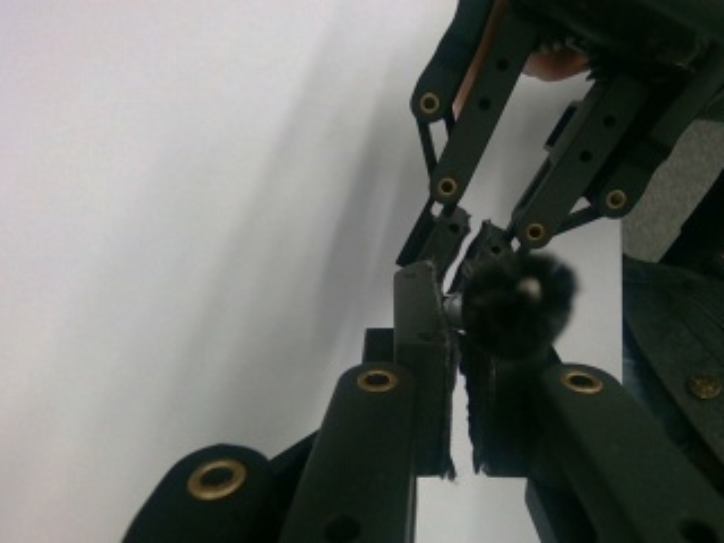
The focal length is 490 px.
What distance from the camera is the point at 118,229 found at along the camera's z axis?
0.23 m

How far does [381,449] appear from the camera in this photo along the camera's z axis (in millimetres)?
62

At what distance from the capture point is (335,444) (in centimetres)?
6.3

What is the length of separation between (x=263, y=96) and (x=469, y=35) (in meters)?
0.17

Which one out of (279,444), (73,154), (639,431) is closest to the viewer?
(639,431)

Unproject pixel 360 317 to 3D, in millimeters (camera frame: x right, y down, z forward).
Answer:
(0, 21, 220)

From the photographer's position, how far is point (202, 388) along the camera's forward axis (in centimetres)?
20.4

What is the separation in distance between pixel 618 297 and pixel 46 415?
25.1cm

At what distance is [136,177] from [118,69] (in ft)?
0.25

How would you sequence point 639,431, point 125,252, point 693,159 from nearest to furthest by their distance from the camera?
point 639,431 → point 125,252 → point 693,159

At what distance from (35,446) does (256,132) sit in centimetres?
17.0

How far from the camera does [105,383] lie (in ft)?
0.67

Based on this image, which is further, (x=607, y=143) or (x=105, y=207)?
(x=105, y=207)

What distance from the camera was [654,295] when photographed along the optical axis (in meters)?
0.31

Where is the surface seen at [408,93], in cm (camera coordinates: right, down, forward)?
(2.7, -10.3, 28.1)

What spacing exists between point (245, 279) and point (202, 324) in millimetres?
27

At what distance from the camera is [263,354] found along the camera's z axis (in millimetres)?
211

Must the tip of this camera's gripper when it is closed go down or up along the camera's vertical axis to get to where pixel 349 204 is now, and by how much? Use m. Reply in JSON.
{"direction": "up", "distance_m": 0.040}

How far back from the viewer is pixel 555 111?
28.2 centimetres

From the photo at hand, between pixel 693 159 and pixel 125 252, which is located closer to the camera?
pixel 125 252

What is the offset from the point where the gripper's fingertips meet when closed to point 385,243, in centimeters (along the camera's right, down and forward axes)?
(-0.8, -2.0, 12.6)

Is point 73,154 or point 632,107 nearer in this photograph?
point 632,107

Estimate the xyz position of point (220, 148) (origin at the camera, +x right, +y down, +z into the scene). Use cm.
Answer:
(-7.2, -6.3, 25.8)

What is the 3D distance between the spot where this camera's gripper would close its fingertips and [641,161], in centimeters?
6.9

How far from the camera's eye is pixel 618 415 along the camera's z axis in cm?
6.3

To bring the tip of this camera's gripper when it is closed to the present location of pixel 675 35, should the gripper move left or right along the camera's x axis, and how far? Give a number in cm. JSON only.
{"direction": "right", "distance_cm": 5.5}

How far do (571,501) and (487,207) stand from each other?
200 mm
